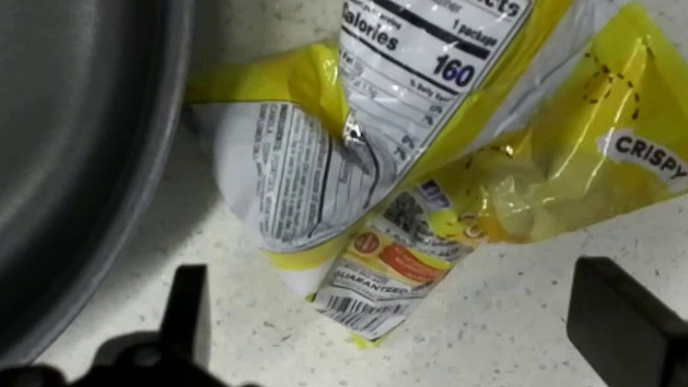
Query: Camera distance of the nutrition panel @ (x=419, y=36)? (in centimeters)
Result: 17.6
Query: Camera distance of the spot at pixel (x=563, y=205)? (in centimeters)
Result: 18.9
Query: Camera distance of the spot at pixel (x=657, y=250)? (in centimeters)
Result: 28.7
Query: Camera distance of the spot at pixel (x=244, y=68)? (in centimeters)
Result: 21.4
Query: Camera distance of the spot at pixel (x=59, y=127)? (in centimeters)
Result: 21.4
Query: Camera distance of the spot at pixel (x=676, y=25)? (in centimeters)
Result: 26.2
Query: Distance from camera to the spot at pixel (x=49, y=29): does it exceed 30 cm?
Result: No
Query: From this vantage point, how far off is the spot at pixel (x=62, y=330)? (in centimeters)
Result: 17.8
